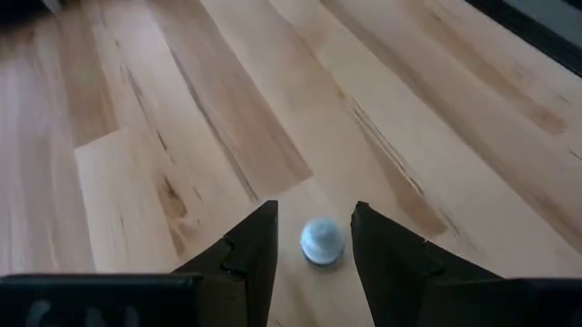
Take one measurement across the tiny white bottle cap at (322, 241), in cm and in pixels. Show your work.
Physical span ~ 1.9 cm
Opposite edges: (300, 241), (344, 241)
Span in pixels = 344 - 300 = 44 px
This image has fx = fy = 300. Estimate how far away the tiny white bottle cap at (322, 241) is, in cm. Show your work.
Depth = focal length * physical span / span in pixels = 300 * 1.9 / 44 = 13.0 cm
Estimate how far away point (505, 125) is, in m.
0.180
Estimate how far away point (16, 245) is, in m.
0.172
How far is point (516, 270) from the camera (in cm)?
14.2
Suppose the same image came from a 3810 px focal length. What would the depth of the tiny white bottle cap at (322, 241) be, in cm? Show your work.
Depth = focal length * physical span / span in pixels = 3810 * 1.9 / 44 = 164.5 cm
